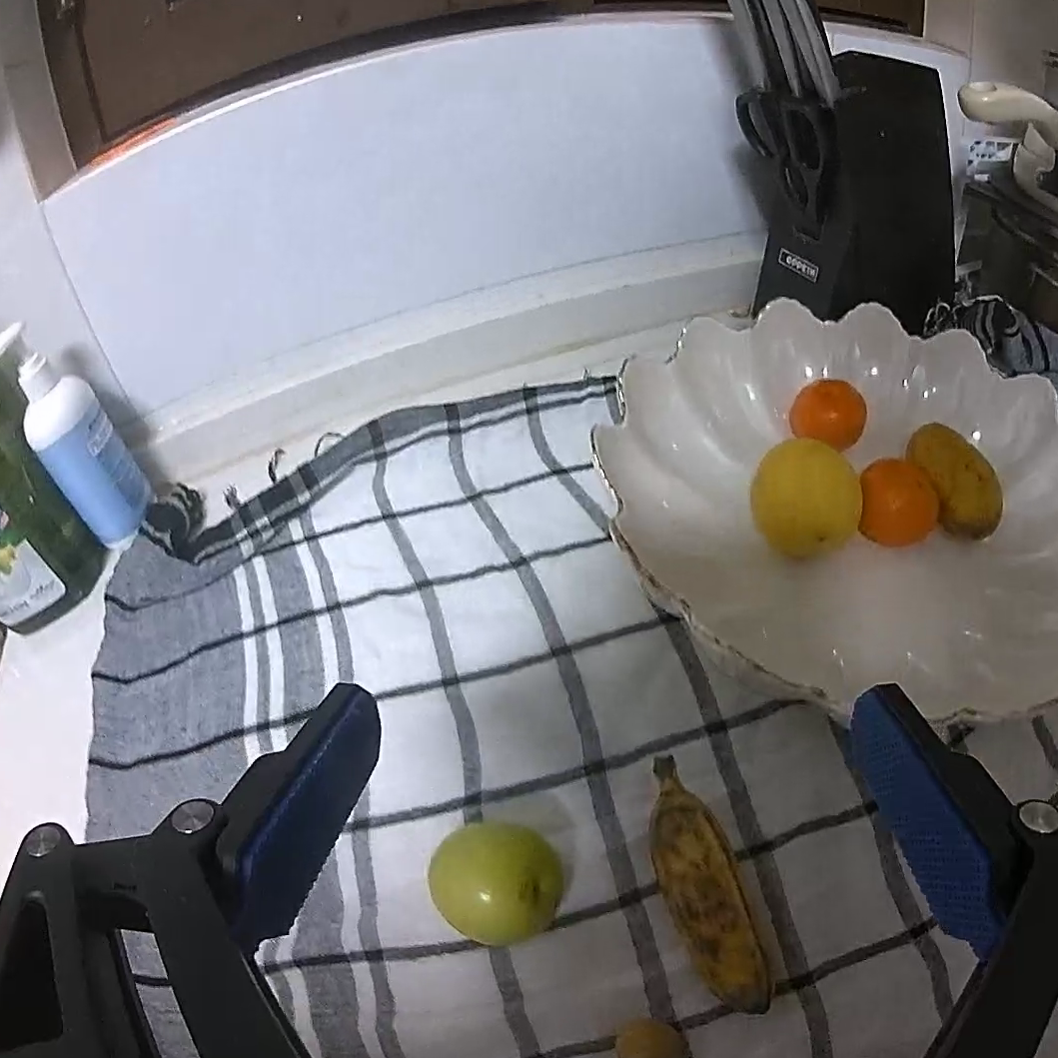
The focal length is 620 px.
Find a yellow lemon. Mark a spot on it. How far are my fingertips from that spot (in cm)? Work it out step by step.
Where the fingertips would meet: at (614, 679), depth ≈ 13.1 cm
Yellow lemon: at (802, 492), depth ≈ 27.9 cm
Forward = object depth − fingertip depth = 27.9 − 13.1 = 14.8 cm
Right of the fingertips ≈ 8.8 cm
Down from the fingertips ≈ -4.8 cm
Total distance = √(forward² + right² + down²) = √(14.8² + 8.8² + (-4.8)²) = 17.9 cm
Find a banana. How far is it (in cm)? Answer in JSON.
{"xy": [697, 874], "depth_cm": 19.1}
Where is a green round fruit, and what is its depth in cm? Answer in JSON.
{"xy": [492, 874], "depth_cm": 17.8}
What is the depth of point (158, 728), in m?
0.255
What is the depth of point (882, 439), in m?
0.355
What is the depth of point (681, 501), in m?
0.322
